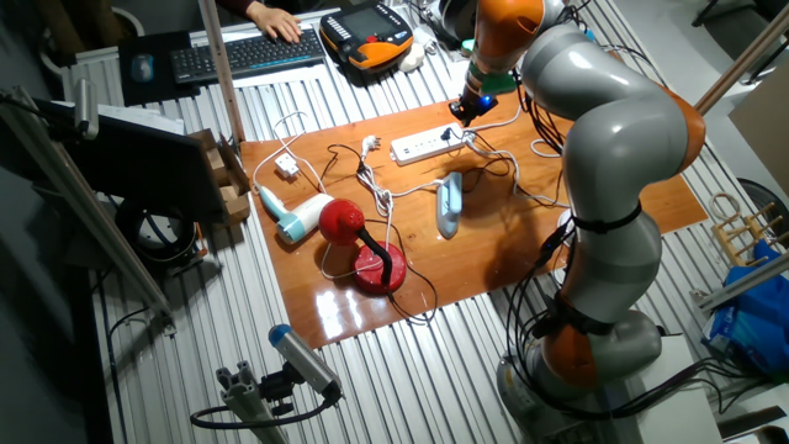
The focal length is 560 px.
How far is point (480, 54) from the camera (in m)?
1.16
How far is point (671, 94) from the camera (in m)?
0.85
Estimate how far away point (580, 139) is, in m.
0.81
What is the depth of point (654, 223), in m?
0.87
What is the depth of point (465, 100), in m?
1.31
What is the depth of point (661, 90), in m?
0.85
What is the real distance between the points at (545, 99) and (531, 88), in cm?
4.1
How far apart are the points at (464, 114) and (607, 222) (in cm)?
61.6
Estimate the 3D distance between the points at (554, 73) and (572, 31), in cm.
8.9
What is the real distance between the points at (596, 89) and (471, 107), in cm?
46.1
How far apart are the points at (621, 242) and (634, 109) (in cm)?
20.0
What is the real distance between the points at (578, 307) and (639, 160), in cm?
27.5
